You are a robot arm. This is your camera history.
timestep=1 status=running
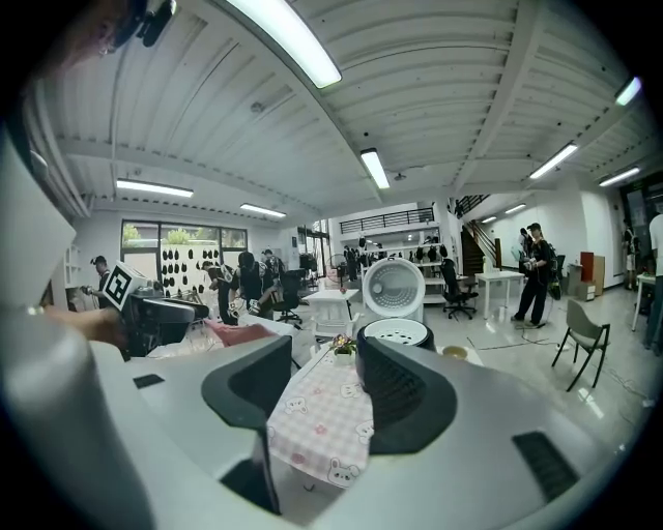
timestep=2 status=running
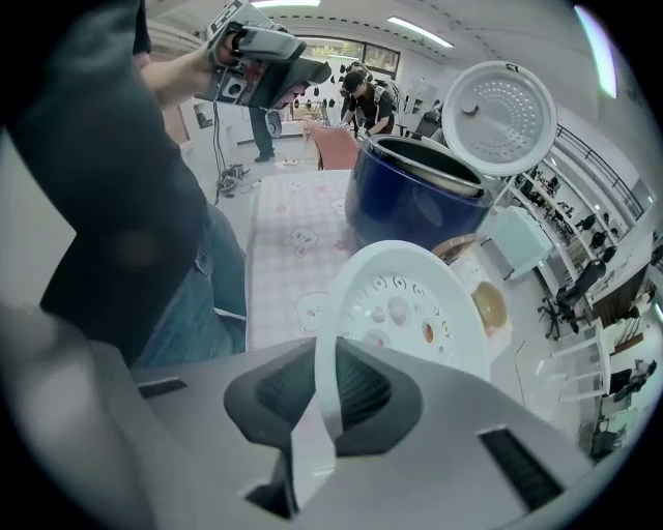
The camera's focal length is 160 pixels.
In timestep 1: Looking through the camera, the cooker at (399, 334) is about 0.54 meters away.
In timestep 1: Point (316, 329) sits 1.75 meters from the camera.
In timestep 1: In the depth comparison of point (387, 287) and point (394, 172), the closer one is point (387, 287).
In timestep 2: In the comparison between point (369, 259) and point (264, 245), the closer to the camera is point (369, 259).
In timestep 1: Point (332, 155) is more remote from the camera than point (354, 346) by 1.49 meters.
